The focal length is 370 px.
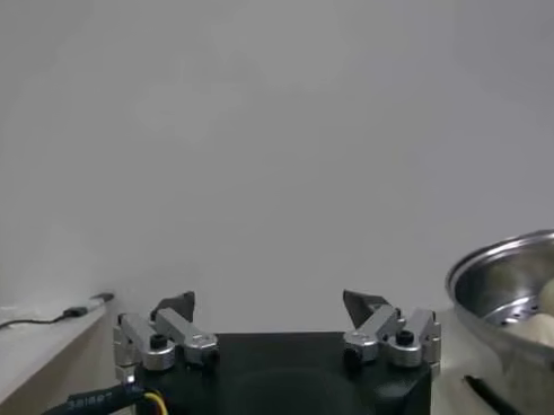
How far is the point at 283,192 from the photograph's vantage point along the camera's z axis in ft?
2.001

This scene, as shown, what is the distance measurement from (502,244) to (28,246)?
2.366 feet

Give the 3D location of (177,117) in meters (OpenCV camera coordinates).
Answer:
(-0.163, -0.146, 0.595)

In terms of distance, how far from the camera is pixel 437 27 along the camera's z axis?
1.909 ft

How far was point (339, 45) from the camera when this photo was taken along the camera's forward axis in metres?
0.584

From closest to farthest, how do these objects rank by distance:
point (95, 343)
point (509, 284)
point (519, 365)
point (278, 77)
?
point (519, 365)
point (509, 284)
point (278, 77)
point (95, 343)

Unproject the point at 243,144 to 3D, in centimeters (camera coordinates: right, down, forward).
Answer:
(-5.6, -10.1, 60.0)

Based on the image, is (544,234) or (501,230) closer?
(544,234)

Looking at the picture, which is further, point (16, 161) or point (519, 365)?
point (16, 161)

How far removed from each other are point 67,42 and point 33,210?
0.289 metres

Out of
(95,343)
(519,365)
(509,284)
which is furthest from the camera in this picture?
(95,343)

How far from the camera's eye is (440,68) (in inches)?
23.12

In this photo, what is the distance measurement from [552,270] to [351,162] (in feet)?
0.956

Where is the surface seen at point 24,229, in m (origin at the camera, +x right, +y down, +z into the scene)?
(-0.447, 0.039, 0.619)

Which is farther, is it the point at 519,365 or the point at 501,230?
the point at 501,230

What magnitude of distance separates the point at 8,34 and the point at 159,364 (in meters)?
0.680

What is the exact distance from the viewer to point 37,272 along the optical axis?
62.9 cm

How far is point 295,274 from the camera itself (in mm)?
629

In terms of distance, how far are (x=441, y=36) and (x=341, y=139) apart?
0.701 feet

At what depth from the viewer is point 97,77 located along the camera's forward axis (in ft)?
1.927

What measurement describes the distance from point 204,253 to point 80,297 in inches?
9.55

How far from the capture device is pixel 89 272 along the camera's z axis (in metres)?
0.629

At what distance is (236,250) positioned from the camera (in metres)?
0.624
